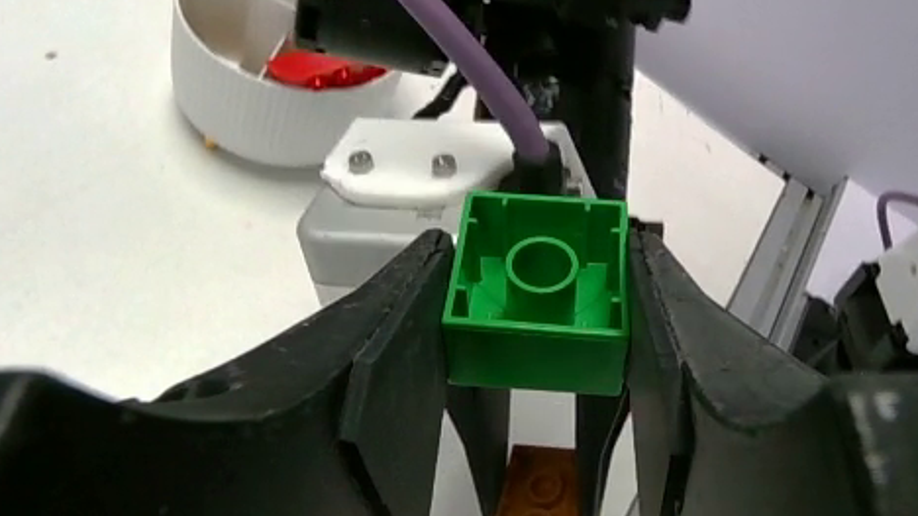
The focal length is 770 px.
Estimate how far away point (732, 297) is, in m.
0.625
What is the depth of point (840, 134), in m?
0.766
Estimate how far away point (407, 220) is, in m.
0.166
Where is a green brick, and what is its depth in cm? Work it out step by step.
Location: (536, 320)
Edge pixels: (532, 388), (545, 196)
Span in the image = sqrt((545 - 532)**2 + (388 - 196)**2) = 192 px
Actual span ~ 3.6 cm
Distance = focal length * actual span / span in the image = 770 * 3.6 / 192 = 14.4 cm
